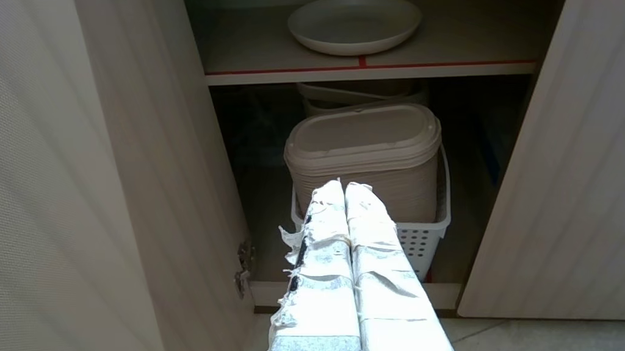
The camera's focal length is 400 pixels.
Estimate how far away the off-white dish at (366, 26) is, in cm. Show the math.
True span ≈ 18.8 cm
Edge pixels: (288, 26), (417, 26)
Apparent span = 417 - 288 = 129 px
Distance from the camera = focal length · true span / apparent span = 400 · 18.8 / 129 = 58.3 cm
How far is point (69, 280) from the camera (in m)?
0.306
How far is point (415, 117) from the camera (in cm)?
58.6
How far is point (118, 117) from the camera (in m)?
0.351
